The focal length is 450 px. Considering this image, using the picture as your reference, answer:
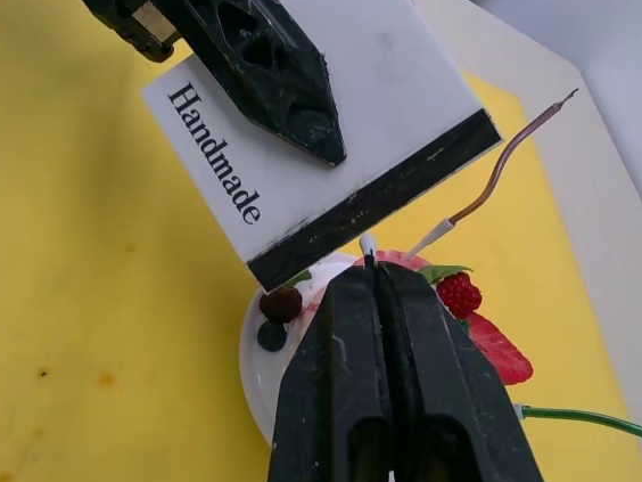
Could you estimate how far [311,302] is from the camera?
0.22m

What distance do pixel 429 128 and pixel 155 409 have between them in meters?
0.16

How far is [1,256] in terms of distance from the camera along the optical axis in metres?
0.18

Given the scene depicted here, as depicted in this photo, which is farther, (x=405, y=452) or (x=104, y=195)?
(x=104, y=195)

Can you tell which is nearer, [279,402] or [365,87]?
[279,402]

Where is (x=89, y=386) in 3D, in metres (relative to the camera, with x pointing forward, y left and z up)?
(0.177, 0.092, -0.058)

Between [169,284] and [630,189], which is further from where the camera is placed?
[630,189]

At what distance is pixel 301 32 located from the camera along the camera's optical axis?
4.78 inches

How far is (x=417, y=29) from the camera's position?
124 millimetres

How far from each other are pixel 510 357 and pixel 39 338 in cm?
19.0

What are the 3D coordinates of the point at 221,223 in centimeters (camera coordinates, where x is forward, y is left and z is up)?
(13.5, 3.0, 0.5)

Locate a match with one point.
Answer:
(368,246)

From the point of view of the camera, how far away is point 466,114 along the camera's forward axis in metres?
0.12

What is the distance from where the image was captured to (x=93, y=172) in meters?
0.22

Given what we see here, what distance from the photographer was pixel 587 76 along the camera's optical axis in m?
0.73

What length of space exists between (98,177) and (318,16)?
0.15m

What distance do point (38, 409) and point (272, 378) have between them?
0.302 ft

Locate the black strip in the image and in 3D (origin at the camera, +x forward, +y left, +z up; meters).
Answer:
(375, 205), at (0.128, -0.015, 0.010)

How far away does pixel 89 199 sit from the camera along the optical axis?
211 millimetres
